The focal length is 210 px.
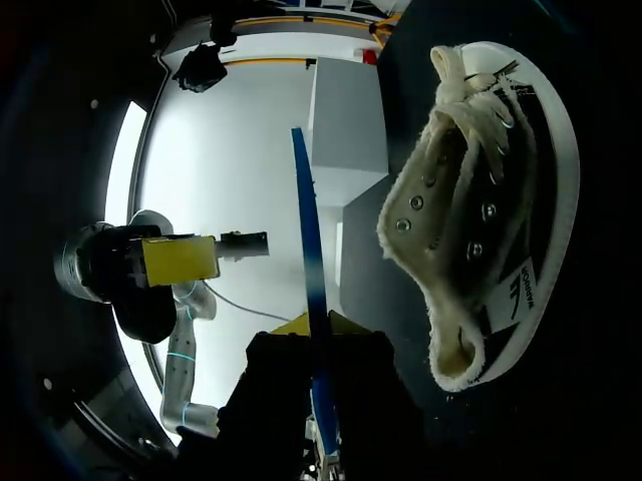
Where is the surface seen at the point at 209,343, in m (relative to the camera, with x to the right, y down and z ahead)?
(-1.060, 0.985, 1.600)

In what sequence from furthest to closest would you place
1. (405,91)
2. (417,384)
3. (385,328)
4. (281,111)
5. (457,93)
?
1. (281,111)
2. (385,328)
3. (405,91)
4. (417,384)
5. (457,93)

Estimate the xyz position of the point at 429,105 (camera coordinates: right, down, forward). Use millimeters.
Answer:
(139, -172, 210)

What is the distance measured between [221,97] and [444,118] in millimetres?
2098

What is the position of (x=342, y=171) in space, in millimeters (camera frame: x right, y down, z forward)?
(35, -117, 363)

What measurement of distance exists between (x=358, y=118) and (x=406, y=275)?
0.293m

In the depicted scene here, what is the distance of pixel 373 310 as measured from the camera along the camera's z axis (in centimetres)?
41.2

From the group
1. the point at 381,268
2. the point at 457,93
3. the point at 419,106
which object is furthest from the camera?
the point at 381,268

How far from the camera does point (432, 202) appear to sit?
12.6 centimetres

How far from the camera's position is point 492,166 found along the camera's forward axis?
0.065m

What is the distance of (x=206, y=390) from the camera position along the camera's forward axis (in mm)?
1616

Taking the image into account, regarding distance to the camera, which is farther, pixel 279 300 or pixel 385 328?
pixel 279 300

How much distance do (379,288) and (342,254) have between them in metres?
0.352

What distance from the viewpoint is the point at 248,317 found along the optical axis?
161.1 cm

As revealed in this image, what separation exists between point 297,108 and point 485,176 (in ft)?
6.007

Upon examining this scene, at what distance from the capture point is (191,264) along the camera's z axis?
0.118 meters

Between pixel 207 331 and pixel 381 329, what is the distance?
1.828 meters

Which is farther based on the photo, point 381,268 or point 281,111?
point 281,111

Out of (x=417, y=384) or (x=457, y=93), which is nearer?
(x=457, y=93)

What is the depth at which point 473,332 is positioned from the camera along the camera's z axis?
0.077 m

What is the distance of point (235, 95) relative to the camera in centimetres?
147.7

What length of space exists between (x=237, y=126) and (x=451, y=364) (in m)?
1.915

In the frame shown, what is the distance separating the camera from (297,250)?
63.73 inches
